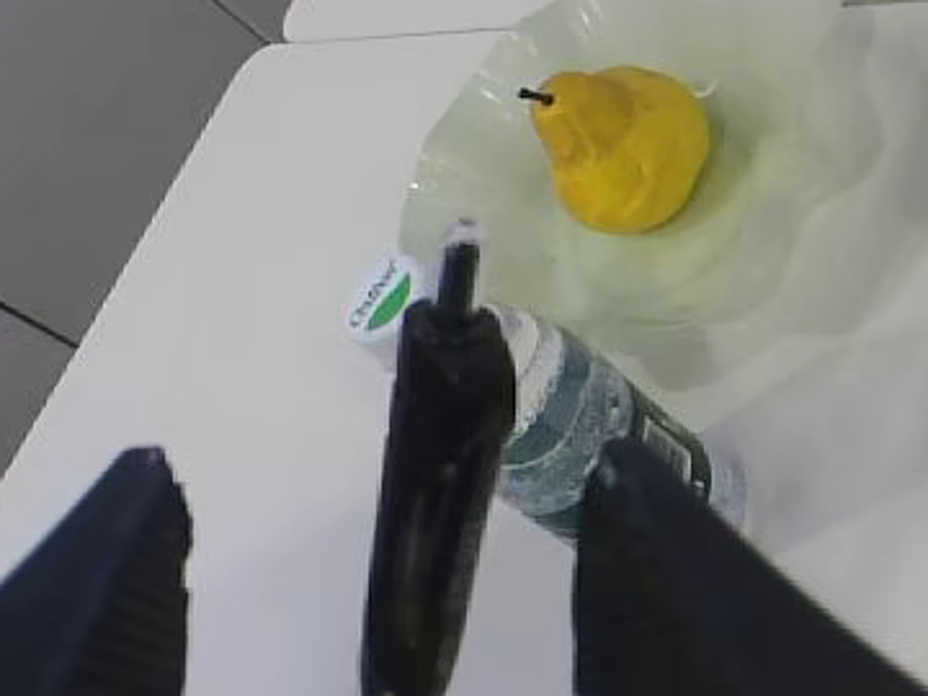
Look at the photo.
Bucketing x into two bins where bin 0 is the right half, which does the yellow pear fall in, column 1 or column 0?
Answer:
column 0
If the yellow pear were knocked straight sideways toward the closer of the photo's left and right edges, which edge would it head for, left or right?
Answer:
right
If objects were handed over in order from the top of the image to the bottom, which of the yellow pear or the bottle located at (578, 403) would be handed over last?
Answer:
the bottle
